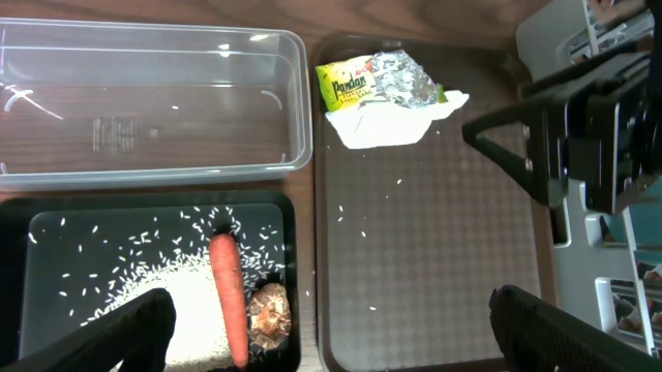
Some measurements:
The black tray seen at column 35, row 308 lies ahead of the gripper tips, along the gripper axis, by 0.160 metres.
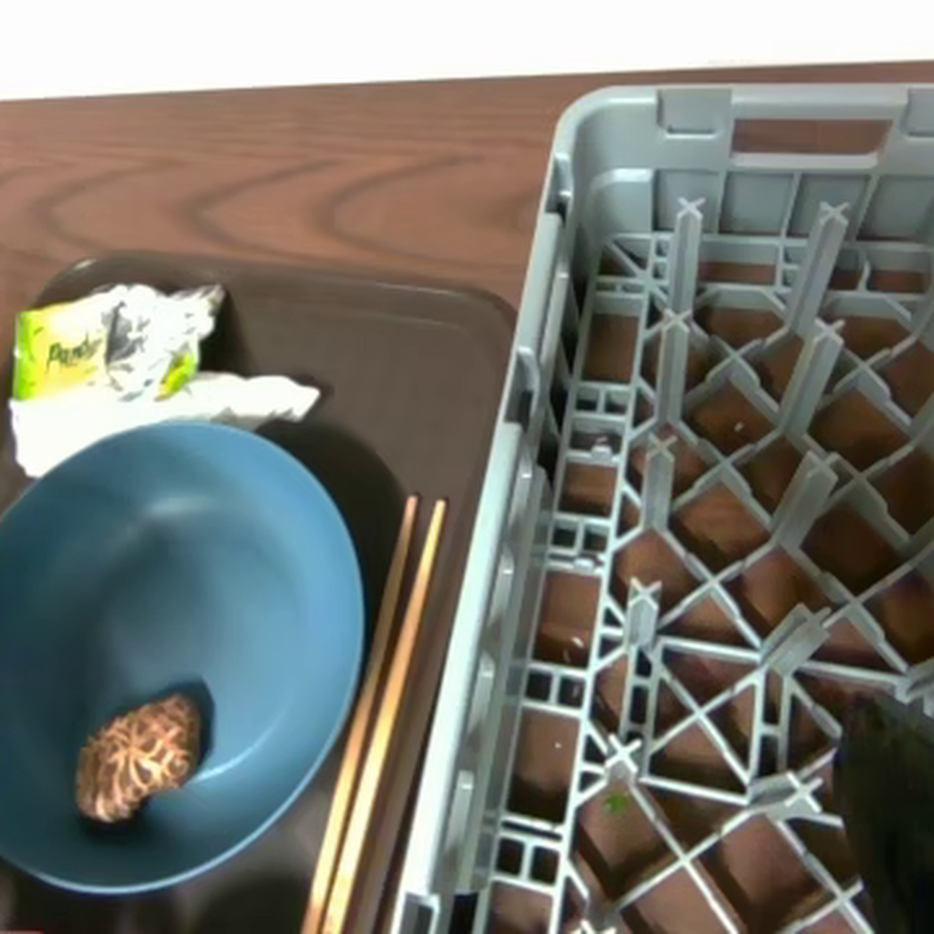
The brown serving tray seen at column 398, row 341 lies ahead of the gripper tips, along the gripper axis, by 0.363 metres.
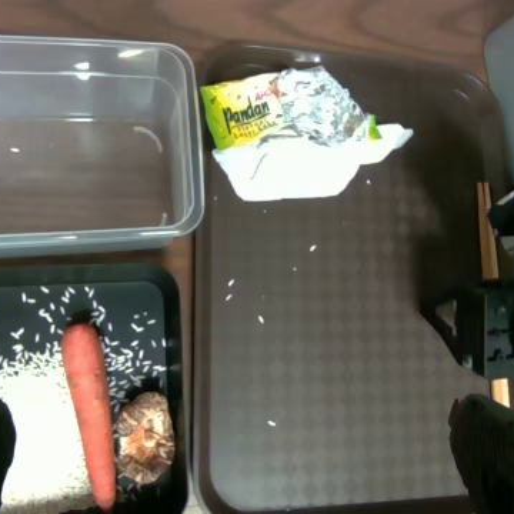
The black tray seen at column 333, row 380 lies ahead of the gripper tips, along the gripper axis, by 0.234 metres.
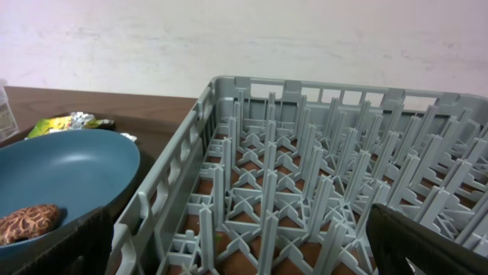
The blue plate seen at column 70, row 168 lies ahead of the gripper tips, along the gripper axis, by 0.232 metres.
